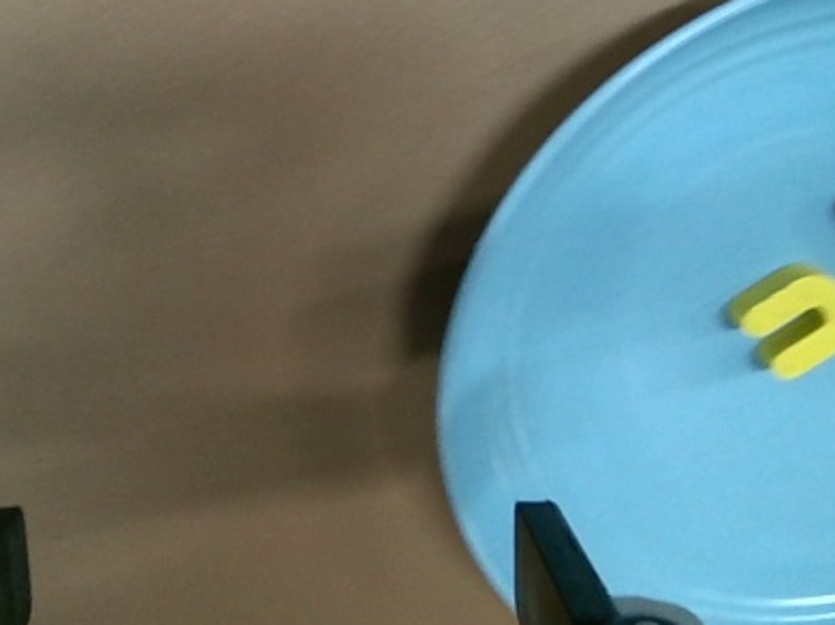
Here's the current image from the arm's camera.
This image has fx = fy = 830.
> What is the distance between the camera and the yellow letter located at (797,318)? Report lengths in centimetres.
19.8 centimetres.
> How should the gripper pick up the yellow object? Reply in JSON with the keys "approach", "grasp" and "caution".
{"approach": "Move over the yellow object until all of it is in view, then come down from above.", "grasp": "Close the fingers gently on opposite sides of it.", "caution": "Avoid pressing on the blue surface beneath it or knocking the rim."}
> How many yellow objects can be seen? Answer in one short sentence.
There is one yellow object in view.
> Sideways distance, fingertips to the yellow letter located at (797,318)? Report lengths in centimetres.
12.4 centimetres right.
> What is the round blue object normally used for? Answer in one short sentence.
It looks like a plate, which is normally used for holding or serving food.
